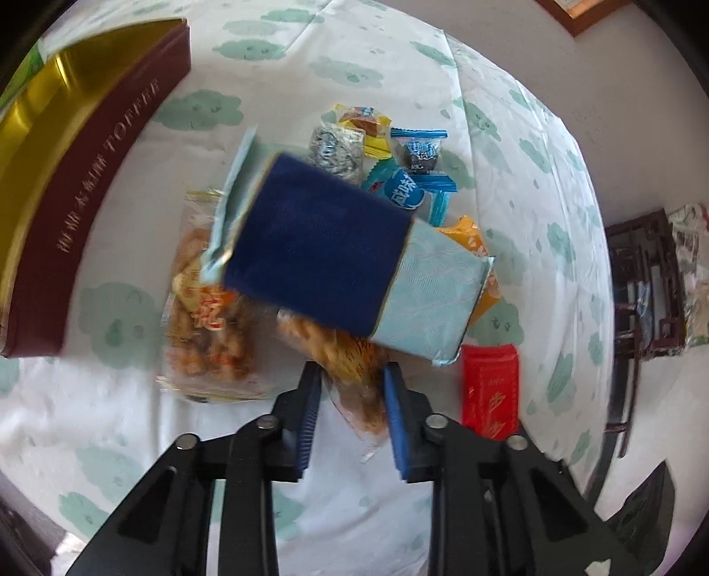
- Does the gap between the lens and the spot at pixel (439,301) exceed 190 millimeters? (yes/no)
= No
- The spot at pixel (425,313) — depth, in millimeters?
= 105
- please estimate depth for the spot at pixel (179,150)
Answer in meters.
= 0.121
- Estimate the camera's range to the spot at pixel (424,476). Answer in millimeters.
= 65
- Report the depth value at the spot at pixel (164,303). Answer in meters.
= 0.112
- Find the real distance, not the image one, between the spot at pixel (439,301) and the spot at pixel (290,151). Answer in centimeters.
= 12.2
